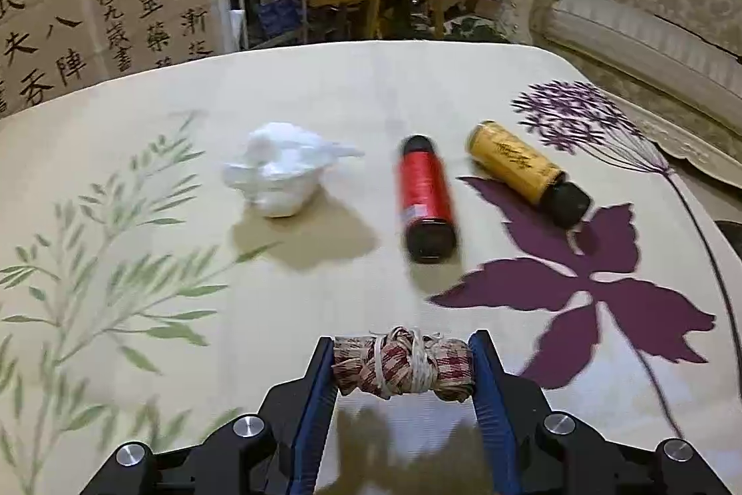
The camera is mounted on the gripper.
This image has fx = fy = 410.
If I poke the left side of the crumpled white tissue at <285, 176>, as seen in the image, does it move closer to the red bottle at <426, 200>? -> yes
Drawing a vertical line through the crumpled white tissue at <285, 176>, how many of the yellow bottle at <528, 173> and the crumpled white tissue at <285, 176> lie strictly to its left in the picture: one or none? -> none
